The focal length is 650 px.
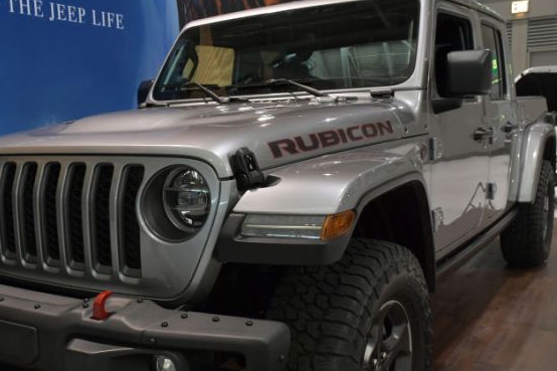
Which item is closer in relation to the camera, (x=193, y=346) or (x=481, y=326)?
(x=193, y=346)

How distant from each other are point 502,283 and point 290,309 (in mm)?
2953

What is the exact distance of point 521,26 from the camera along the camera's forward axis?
16.1 meters

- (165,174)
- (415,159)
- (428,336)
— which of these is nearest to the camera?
(165,174)

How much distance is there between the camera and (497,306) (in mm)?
3681

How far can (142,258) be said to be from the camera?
1581mm

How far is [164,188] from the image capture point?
161cm

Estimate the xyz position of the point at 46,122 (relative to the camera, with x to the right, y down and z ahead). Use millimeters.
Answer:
(-1696, -466, 4638)

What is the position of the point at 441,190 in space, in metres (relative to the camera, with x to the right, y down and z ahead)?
(0.66, 0.02, 2.72)

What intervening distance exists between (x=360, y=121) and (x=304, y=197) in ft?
2.25

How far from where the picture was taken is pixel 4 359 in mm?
1593

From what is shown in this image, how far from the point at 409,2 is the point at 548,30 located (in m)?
14.7

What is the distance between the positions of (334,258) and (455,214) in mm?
1590

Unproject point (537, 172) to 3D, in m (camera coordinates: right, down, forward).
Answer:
(1.51, -0.07, 3.99)

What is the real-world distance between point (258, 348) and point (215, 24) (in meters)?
2.10

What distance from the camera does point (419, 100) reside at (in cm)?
253

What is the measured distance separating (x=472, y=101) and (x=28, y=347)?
2.31m

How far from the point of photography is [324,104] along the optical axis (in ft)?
7.70

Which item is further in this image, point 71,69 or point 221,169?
point 71,69

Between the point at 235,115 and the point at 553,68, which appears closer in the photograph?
the point at 235,115

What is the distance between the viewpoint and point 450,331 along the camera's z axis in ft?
10.7

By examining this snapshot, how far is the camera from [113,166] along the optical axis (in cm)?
166

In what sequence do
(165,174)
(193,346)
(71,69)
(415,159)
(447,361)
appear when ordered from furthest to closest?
(71,69) > (447,361) > (415,159) > (165,174) > (193,346)
